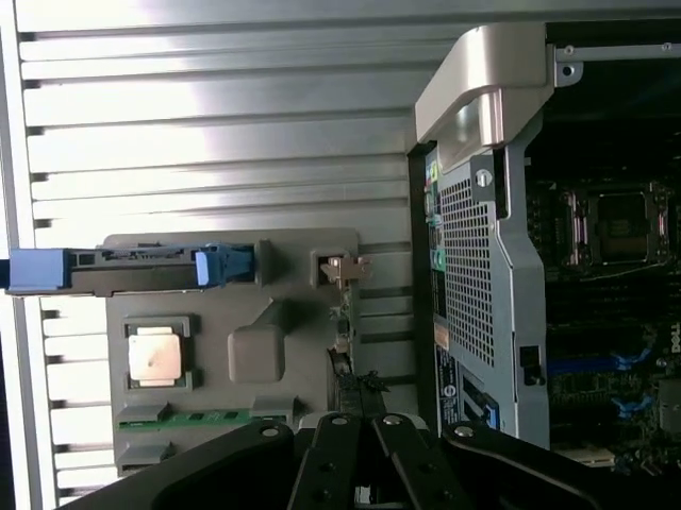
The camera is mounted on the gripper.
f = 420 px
the gpu at <343, 318> distance to camera (millimeters) ... 301
depth to the spot at pixel <272, 193> (millimeters) ... 366
viewer distance to the spot at pixel <53, 184> (millimeters) ... 360
the spot at pixel <587, 310> or the spot at pixel <345, 367> farther away ... spot at pixel <587, 310>
the spot at pixel <60, 224> depth value (millimeters) ... 361
estimated 3D distance, the gpu at <343, 318> to the spot at pixel <297, 419> (millimeters) ... 124
lens-to-spot at pixel <297, 419> distance (millimeters) ... 366
direct distance the spot at pixel <193, 435>–the spot at pixel <53, 184> (millimeters) ... 250
